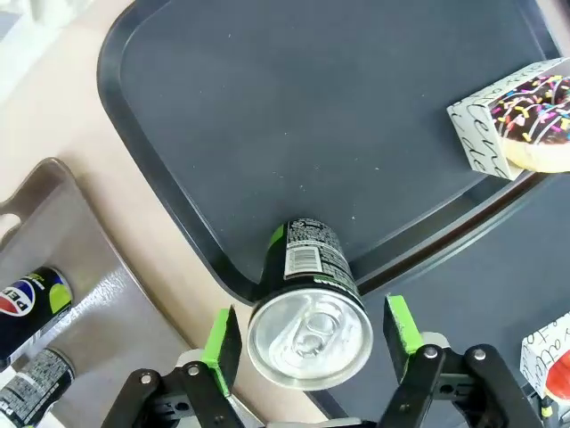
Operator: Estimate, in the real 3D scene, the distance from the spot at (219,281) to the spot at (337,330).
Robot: About 13.2 centimetres.
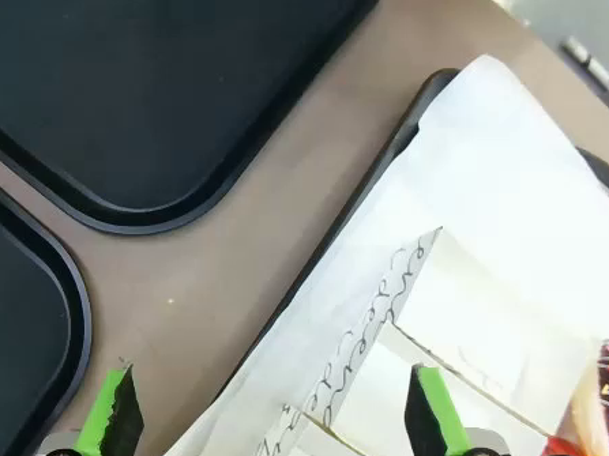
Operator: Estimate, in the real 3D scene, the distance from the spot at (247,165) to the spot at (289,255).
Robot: About 5.3 centimetres.
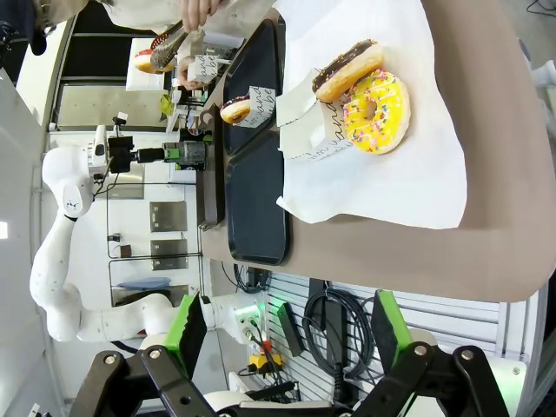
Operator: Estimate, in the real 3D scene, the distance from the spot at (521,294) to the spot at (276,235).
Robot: About 44.7 centimetres.
